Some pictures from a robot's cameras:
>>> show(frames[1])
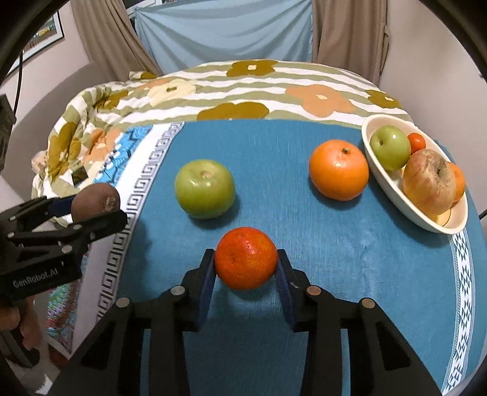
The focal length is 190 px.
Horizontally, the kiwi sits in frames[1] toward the left.
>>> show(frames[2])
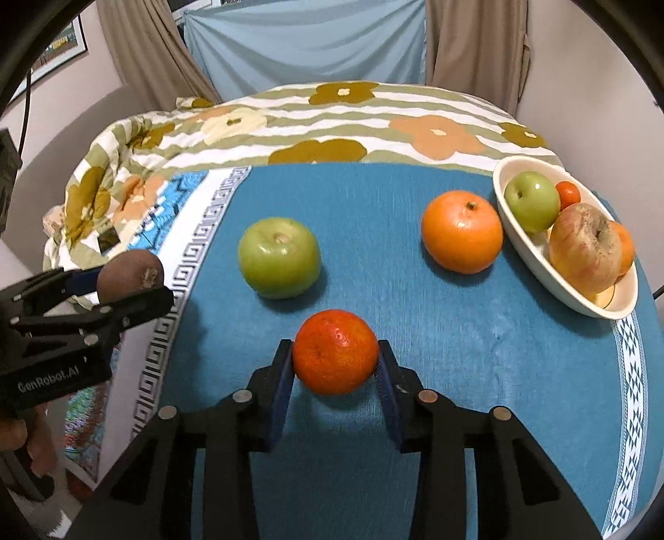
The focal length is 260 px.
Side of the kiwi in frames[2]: left.
